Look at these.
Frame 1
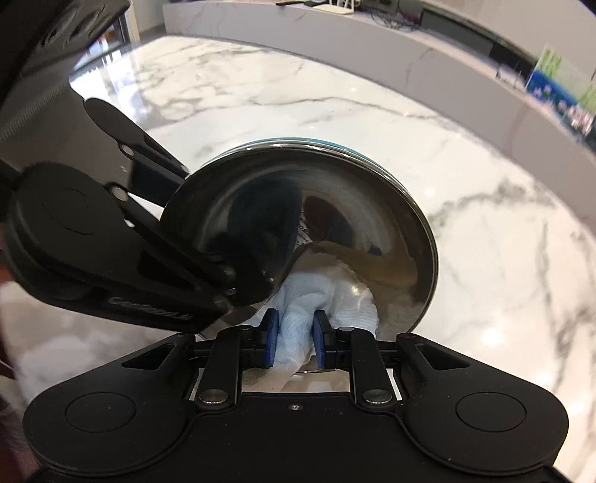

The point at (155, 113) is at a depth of 12.0 inches.
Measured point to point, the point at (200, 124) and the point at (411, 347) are 12.2 inches apart.
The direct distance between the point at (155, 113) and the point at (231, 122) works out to 4.7 inches.
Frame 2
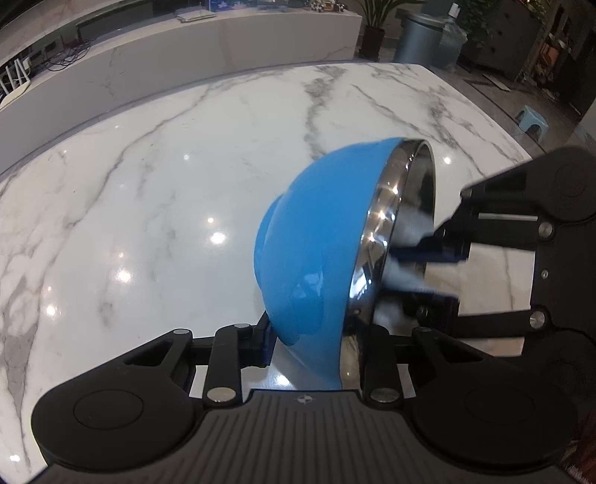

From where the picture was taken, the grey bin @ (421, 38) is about 44.8 inches away.
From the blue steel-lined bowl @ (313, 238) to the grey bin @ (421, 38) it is 68.0 inches.
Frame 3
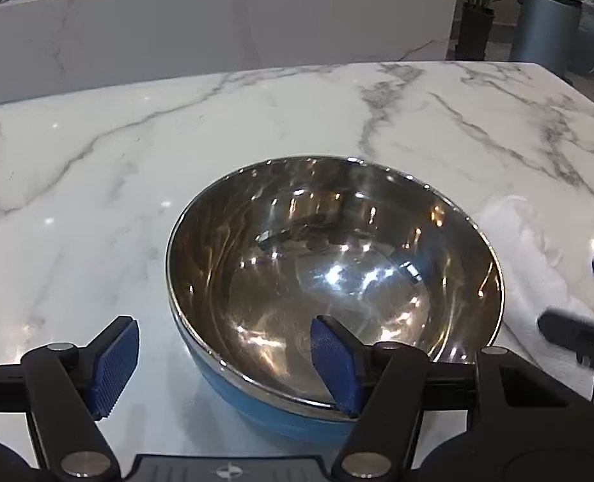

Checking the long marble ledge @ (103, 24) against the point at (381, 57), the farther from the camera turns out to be the point at (381, 57).
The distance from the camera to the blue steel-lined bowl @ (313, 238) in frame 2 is 3.5 inches.
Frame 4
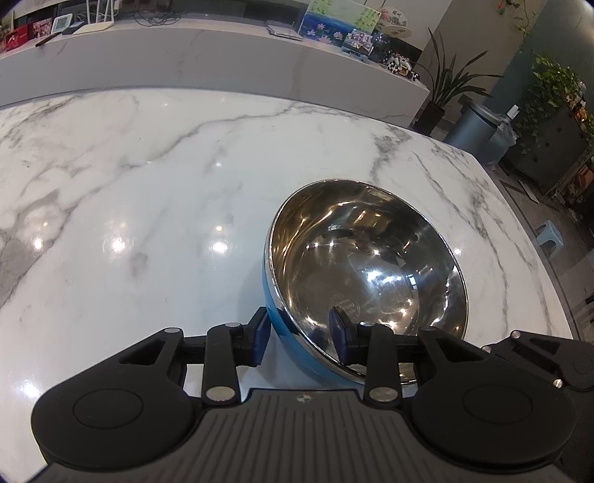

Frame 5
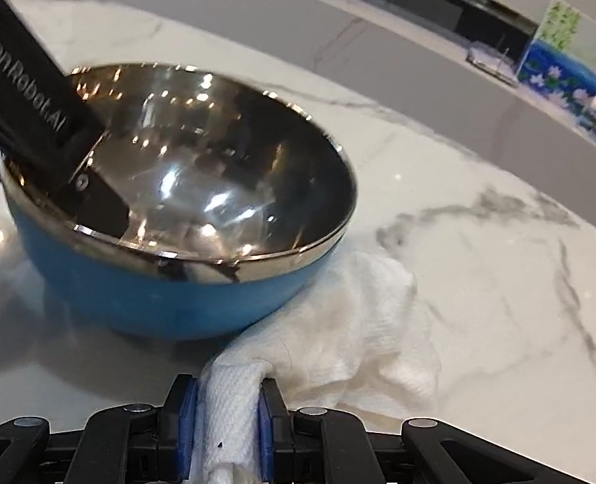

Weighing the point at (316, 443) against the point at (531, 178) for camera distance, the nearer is the point at (316, 443).
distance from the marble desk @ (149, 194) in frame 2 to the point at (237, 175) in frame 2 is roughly 3.1 inches
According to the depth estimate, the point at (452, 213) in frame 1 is 9.0 inches from the camera.
